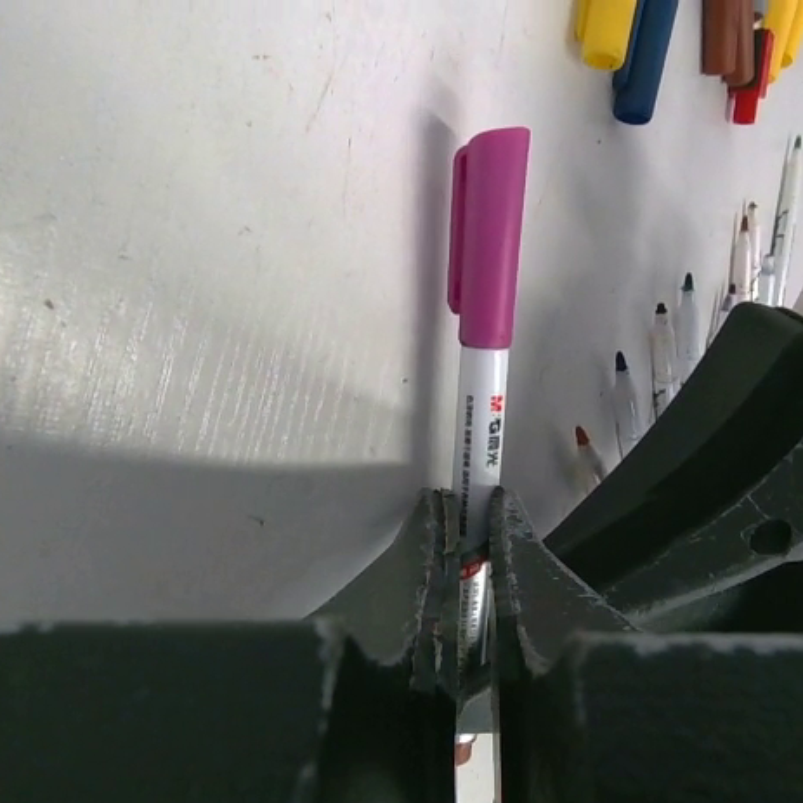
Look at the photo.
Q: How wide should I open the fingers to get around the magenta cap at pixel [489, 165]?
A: ~1.4cm
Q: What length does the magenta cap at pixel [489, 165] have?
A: ~4.0cm
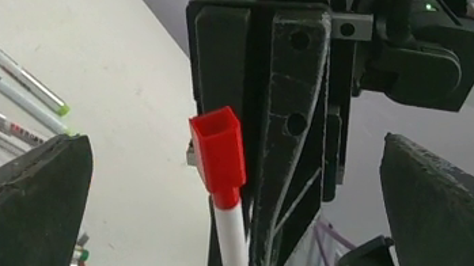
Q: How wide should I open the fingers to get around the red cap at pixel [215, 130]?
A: ~1.4cm
